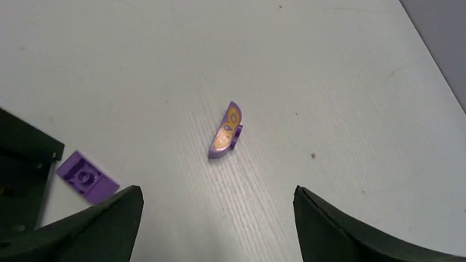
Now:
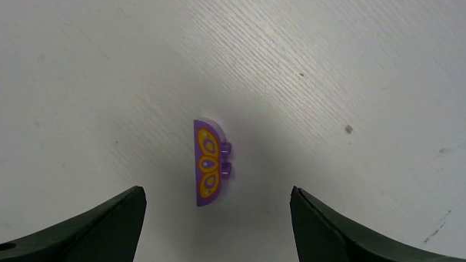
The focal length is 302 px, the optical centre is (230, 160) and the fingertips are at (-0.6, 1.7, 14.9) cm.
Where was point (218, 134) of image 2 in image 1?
[241, 115]
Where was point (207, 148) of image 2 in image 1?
[231, 119]
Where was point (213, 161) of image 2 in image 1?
[231, 128]
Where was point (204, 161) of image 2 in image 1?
[226, 125]
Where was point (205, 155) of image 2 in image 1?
[229, 122]
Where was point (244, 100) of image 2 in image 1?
[258, 113]
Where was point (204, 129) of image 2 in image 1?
[235, 108]
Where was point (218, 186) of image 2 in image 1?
[227, 144]
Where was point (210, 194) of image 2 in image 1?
[220, 146]
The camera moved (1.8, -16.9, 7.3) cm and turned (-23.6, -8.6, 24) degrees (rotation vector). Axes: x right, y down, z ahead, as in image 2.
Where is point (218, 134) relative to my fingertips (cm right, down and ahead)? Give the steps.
In image 1: (241, 115)
Lens distortion: small
Corrected for the turn = (241, 115) rotated by (23.6, 8.6, -24) degrees = (240, -38)
Shift in y = -38 - 134 = -172 px
Pixels from centre = -38 - 160 = -198 px
Depth = (focal length · move down - pixels from centre · move ahead) / shift = (302 · (-16.9) - (-198) · 7.3) / (-172) = (-5103.8 - (-1445.4)) / (-172) = -3658.4 / (-172) = 21.3 cm
Right of the camera = (x - centre x) · depth / focal length = (218 - 230) · 21.3 / 302 = -0.8 cm
Down from the camera = (y - centre y) · depth / focal length = (134 - 160) · 21.3 / 302 = -1.8 cm
Offset = (right, down, depth) - fingertips = (-0.8, -1.8, 21.3) - (-0.6, 1.7, 14.9) = (-0.2, -3.5, 6.4) cm
Would closing now pinch that exact spot? no
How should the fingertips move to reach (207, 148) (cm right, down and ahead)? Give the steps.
In image 1: (231, 119)
Lens distortion: small
Corrected for the turn = (231, 119) rotated by (23.6, 8.6, -24) degrees = (231, -27)
Shift in y = -27 - 148 = -175 px
Pixels from centre = -27 - 160 = -187 px
Depth = (focal length · move down - pixels from centre · move ahead) / shift = (302 · (-16.9) - (-187) · 7.3) / (-175) = (-5103.8 - (-1365.1)) / (-175) = -3738.7 / (-175) = 21.4 cm
Right of the camera = (x - centre x) · depth / focal length = (207 - 230) · 21.4 / 302 = -1.6 cm
Down from the camera = (y - centre y) · depth / focal length = (148 - 160) · 21.4 / 302 = -0.9 cm
Offset = (right, down, depth) - fingertips = (-1.6, -0.9, 21.4) - (-0.6, 1.7, 14.9) = (-1.0, -2.6, 6.5) cm
Would closing now pinch that exact spot? no
